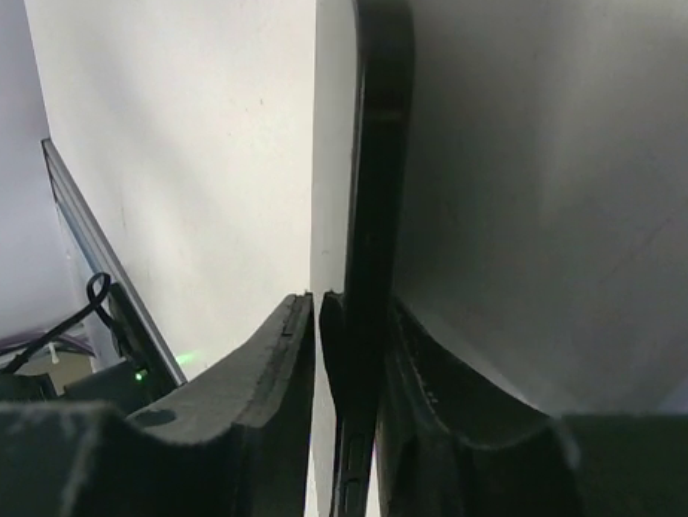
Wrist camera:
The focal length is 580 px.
[request] From the camera, how far is the spot at pixel (x=231, y=337)? In millimeters, please.
[reply] approximately 275 mm
[request] Of the spot at pixel (x=560, y=54) and the spot at pixel (x=106, y=276), which one is farther from the camera?
[reply] the spot at pixel (x=106, y=276)
[request] What distance separates the spot at pixel (x=483, y=201) from the camera? In millimeters, please.
[reply] approximately 116 mm
[request] Looking at this photo, is the spot at pixel (x=207, y=145) farther from the camera than the spot at pixel (x=444, y=49)?
[reply] yes
[request] How far away does the spot at pixel (x=419, y=61) sit from the point where this was shot? In millimeters, please.
[reply] approximately 118 mm
[request] The spot at pixel (x=207, y=145) to the spot at pixel (x=483, y=201), how far? In millimeters, please.
[reply] approximately 142 mm
